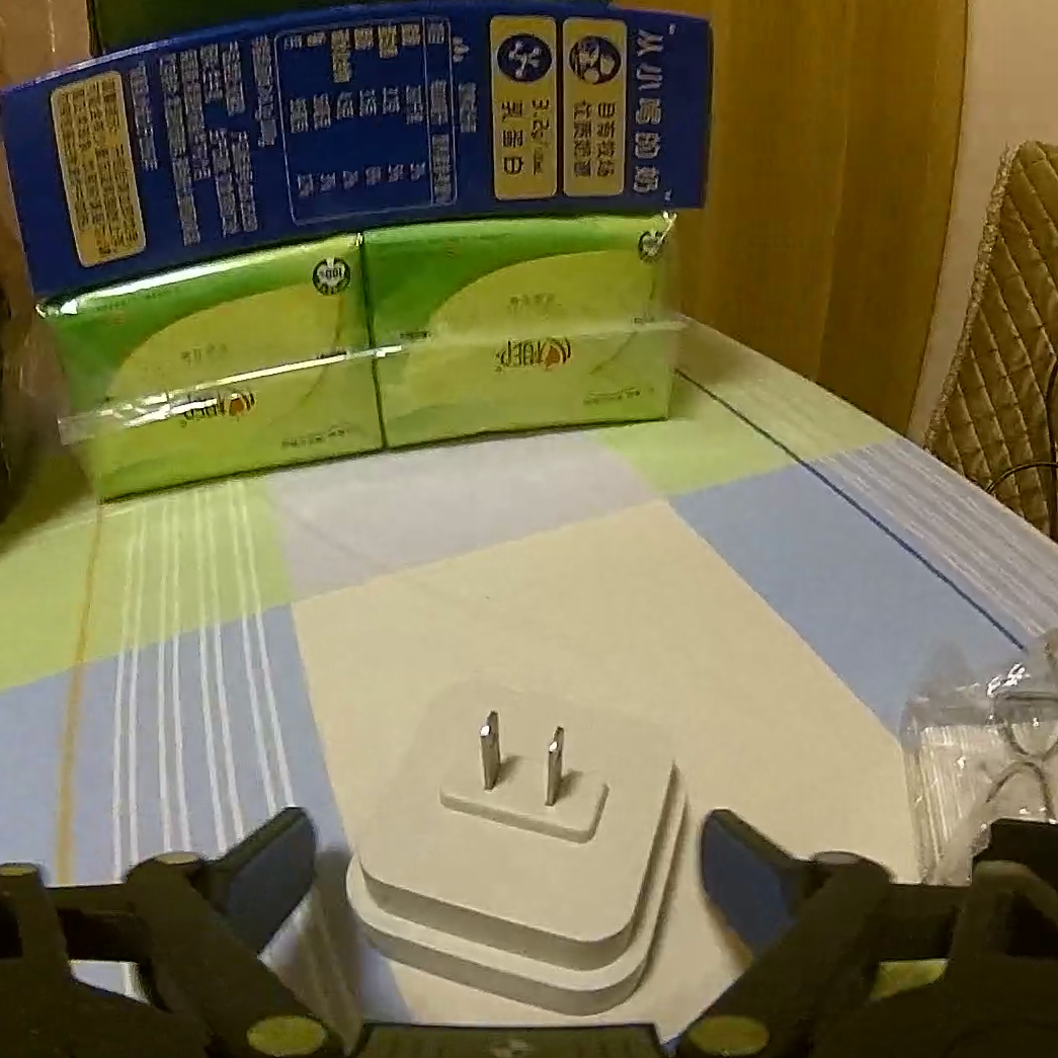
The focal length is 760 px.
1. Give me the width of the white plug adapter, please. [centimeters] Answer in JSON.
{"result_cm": 6.0}
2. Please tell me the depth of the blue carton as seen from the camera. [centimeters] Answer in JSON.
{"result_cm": 21.5}
